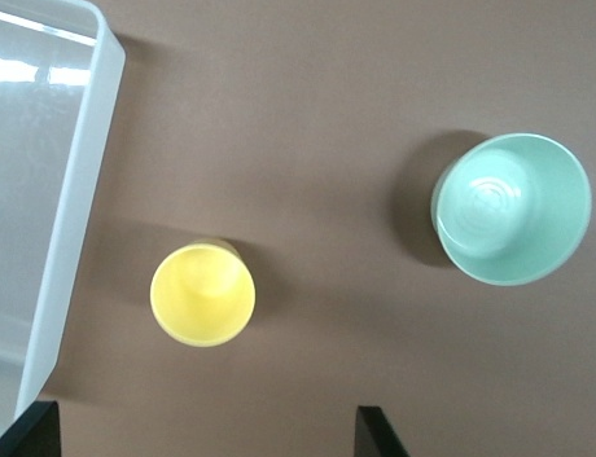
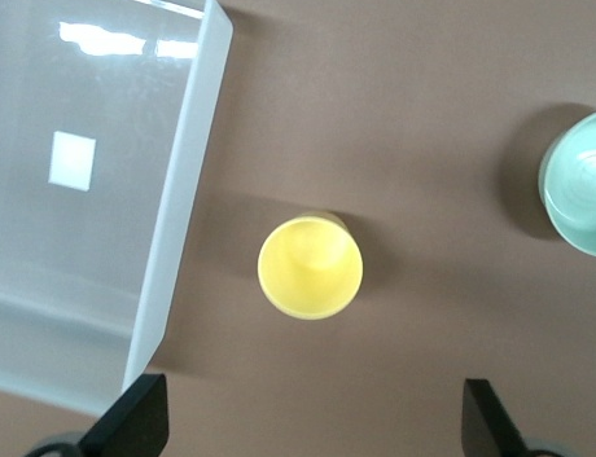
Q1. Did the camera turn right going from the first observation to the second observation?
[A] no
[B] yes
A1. A

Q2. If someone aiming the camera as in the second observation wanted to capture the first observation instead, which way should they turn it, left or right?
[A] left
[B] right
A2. B

